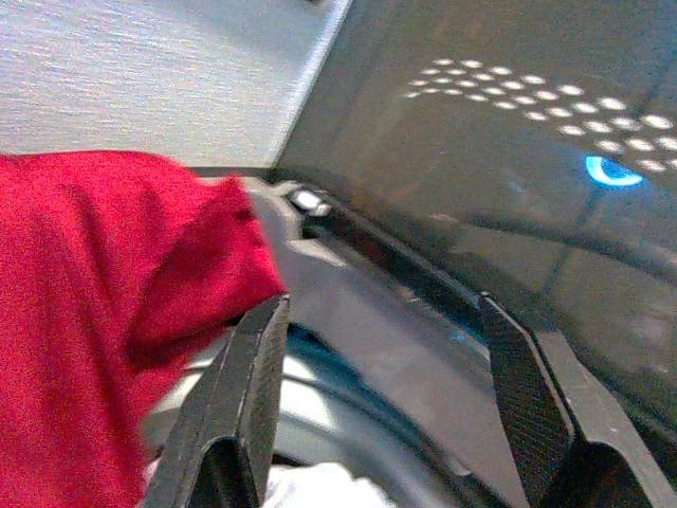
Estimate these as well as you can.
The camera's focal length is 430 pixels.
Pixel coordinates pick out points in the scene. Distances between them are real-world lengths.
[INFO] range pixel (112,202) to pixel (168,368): 11.1cm
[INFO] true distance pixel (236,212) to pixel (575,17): 23.9cm
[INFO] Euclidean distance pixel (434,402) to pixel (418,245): 10.7cm
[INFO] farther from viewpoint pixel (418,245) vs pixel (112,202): Pixel (418,245)
